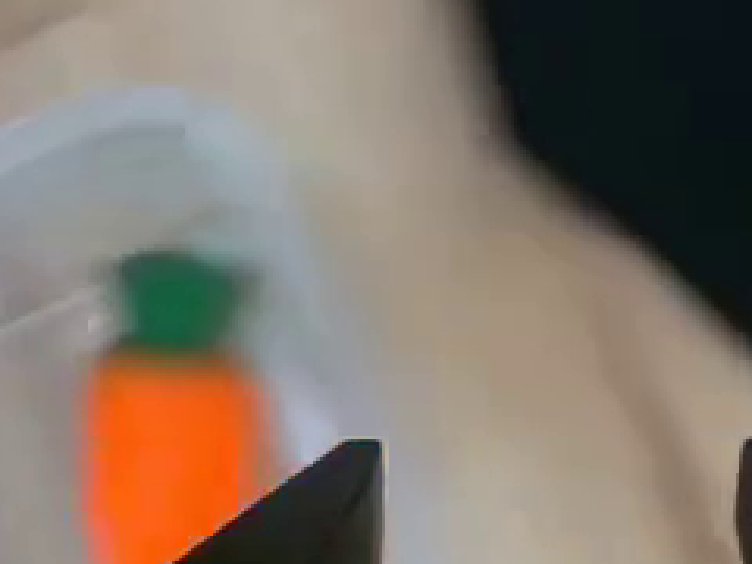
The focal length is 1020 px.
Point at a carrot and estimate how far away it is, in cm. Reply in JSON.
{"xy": [170, 393], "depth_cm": 23.2}
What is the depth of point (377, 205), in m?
0.261
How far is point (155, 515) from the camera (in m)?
0.227
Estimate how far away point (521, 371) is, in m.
0.264
